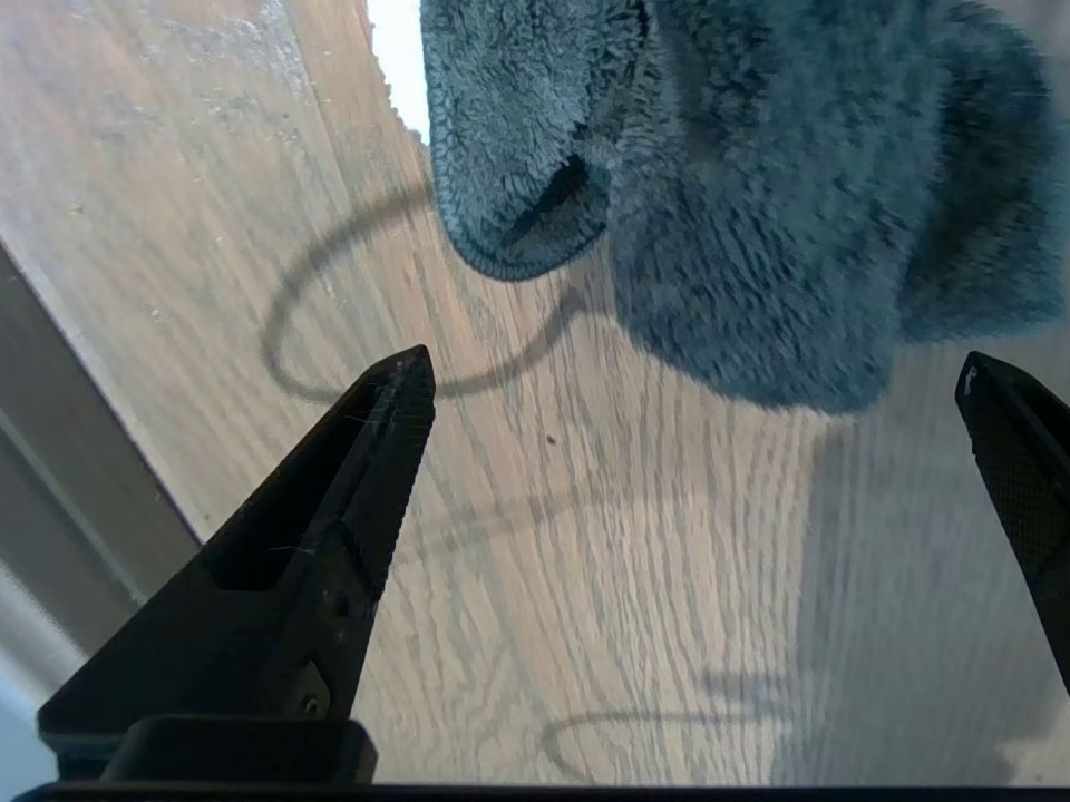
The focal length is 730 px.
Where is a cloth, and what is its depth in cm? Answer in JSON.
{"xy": [770, 201], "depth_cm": 9.9}
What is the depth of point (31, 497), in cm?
22.8
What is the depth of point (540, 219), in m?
0.129
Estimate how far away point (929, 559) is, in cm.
24.2
